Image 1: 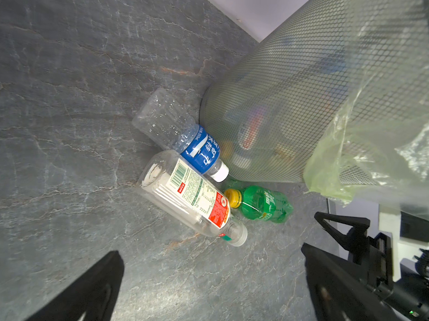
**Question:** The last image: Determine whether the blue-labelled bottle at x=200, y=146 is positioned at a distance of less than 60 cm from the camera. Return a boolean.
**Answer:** true

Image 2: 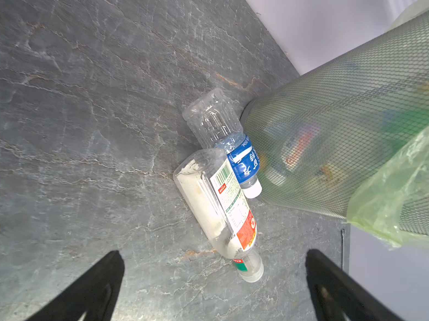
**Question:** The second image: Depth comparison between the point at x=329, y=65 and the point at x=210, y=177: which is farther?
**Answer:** Probably the point at x=329, y=65.

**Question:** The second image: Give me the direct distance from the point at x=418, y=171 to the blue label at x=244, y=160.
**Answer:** Just about 15.8 cm.

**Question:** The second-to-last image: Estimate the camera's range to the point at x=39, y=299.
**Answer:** Approximately 18.6 cm.

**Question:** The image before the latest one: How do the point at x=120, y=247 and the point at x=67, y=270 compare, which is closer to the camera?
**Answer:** Closer: the point at x=67, y=270

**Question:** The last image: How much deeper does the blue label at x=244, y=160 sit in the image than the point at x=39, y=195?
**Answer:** That's about 8.7 cm.

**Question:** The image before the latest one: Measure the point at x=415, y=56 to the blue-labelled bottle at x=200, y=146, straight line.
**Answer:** About 20.6 cm, straight-line.

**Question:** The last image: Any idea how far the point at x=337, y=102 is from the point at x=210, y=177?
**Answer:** I'd say 16.5 cm.

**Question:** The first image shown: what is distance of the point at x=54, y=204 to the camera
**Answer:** It's 20.1 cm away.

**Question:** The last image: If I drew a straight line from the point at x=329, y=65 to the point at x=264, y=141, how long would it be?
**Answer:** I'd say 13.0 cm.

